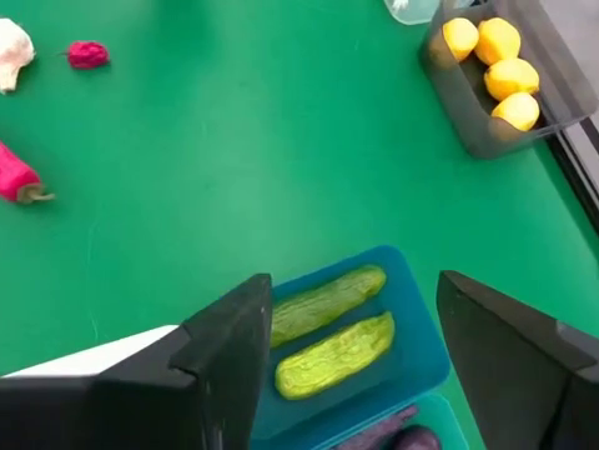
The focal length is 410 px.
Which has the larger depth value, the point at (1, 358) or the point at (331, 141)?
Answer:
The point at (331, 141)
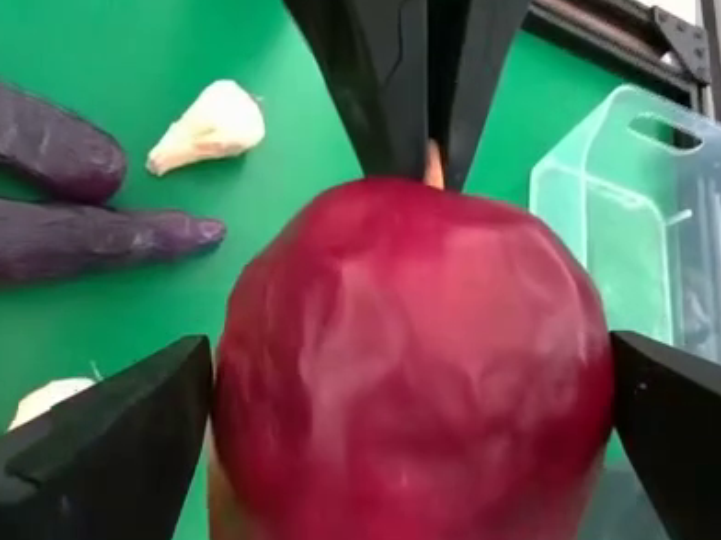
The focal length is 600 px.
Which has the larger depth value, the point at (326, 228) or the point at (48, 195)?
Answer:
The point at (48, 195)
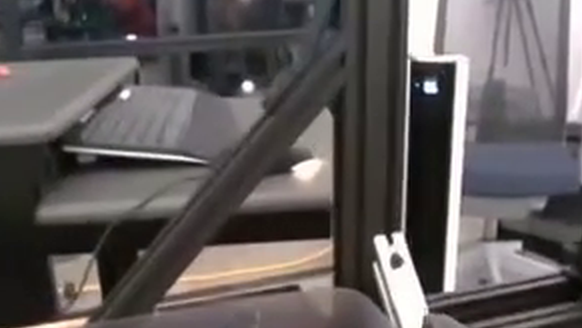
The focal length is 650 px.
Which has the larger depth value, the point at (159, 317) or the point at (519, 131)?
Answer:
The point at (519, 131)
